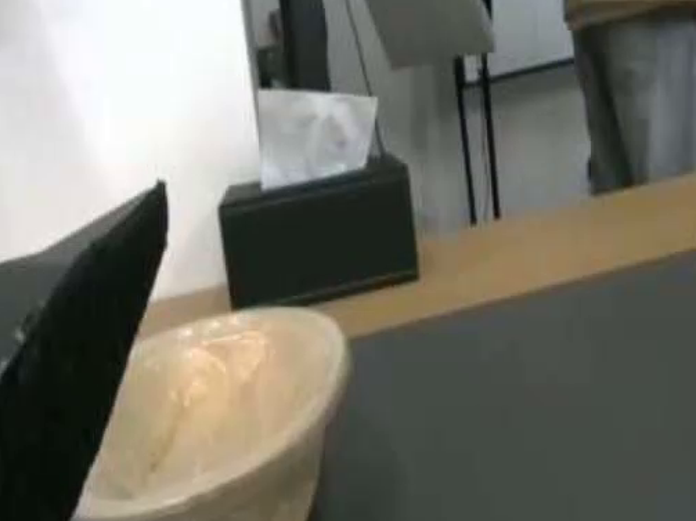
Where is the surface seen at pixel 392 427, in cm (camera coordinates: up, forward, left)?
(-8.4, 45.8, -3.1)

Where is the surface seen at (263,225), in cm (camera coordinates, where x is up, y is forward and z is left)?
(2.7, 69.0, 8.4)

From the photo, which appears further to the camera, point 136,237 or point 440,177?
point 440,177

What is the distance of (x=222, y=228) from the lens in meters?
0.69

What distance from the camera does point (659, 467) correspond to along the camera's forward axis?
36.9 centimetres

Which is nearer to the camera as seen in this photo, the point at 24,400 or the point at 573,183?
the point at 24,400

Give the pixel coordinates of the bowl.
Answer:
(212, 447)

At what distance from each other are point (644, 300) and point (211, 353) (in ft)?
1.18

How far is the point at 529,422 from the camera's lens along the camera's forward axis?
43.2 centimetres

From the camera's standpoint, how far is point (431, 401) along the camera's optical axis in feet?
1.58

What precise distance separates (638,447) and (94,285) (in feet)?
1.20

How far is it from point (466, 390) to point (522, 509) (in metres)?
0.12

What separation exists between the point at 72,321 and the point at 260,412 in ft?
1.08

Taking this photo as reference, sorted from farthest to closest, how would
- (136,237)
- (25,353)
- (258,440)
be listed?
(258,440)
(136,237)
(25,353)

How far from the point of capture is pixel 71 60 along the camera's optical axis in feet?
2.66

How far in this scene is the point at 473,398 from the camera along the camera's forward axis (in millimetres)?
473

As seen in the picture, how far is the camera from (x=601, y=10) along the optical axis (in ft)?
4.22

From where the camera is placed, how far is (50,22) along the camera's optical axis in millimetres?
802
